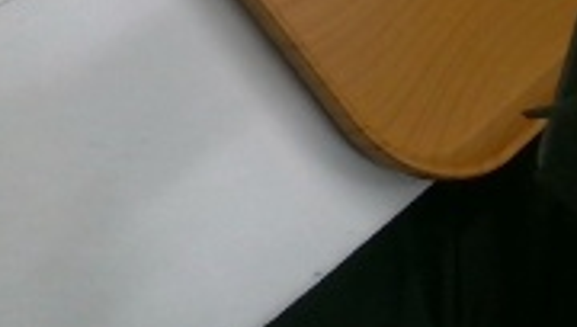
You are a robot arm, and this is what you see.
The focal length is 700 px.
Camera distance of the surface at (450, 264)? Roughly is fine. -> approximately 22 centimetres
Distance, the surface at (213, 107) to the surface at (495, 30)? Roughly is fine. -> approximately 10 centimetres
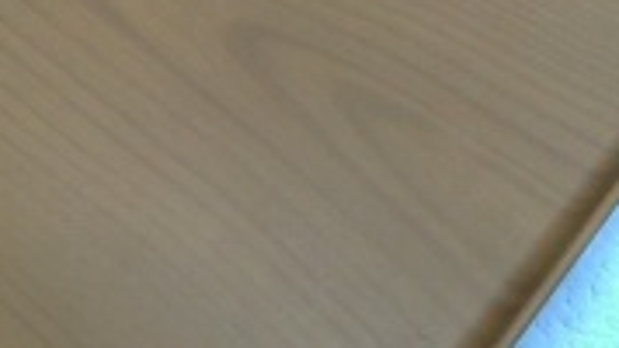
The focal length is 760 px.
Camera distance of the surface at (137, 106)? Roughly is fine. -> approximately 21 centimetres
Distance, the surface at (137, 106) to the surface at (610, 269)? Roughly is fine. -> approximately 13 centimetres
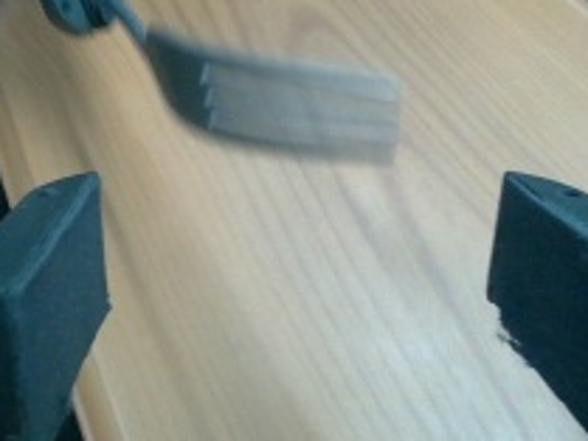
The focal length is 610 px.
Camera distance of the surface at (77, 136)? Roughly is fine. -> approximately 25 centimetres
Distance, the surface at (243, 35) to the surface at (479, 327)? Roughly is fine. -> approximately 16 centimetres
